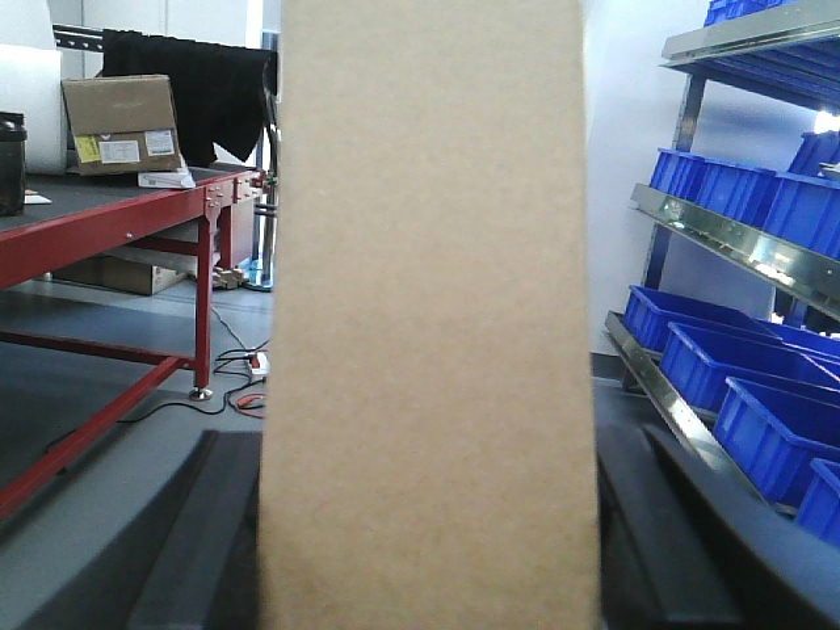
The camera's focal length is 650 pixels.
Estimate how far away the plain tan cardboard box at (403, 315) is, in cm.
8.8
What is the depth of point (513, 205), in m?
0.089
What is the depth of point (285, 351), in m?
0.085
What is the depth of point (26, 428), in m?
2.021
